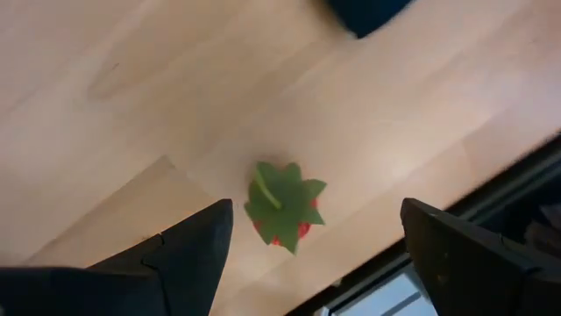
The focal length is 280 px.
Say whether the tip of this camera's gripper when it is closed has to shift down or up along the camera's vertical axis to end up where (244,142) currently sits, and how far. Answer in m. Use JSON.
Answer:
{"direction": "up", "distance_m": 0.027}

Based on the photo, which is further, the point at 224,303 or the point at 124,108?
the point at 224,303

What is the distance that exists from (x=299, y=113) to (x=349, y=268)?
11.0 centimetres

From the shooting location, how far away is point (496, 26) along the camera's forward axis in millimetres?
131

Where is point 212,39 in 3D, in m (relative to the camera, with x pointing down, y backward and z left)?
(-0.045, -0.105, 0.026)

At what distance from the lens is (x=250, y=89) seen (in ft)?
0.38

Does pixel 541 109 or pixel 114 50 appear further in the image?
pixel 541 109

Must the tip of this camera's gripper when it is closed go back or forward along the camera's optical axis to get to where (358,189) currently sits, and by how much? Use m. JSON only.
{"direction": "forward", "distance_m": 0.044}

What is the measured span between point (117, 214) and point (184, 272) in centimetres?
7.8

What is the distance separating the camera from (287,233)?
0.382 ft

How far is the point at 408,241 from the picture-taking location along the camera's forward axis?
8.5cm

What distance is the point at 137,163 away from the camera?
11.8 cm

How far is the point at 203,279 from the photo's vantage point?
0.08 meters

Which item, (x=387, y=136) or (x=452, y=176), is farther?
(x=452, y=176)

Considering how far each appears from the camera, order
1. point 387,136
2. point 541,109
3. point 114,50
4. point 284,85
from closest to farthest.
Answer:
point 114,50, point 284,85, point 387,136, point 541,109

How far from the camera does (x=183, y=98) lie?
112 millimetres

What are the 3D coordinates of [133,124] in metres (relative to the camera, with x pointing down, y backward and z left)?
(-0.014, -0.111, 0.059)

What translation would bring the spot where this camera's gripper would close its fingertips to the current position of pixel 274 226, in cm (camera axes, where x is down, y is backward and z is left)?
(0.8, -0.9, 1.4)

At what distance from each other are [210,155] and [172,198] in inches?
1.08

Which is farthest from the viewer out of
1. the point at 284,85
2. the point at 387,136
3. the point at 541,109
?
the point at 541,109

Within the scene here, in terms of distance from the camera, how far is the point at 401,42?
4.81 inches

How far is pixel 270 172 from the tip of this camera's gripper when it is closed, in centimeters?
2.8

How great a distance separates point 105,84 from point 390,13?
0.352 ft

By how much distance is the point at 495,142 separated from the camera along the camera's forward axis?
0.539ft

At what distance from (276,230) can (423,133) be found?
9.3 centimetres

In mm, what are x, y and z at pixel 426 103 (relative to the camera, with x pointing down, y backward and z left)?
(-29, -140, -71)

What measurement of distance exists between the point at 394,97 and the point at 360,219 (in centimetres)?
7.0
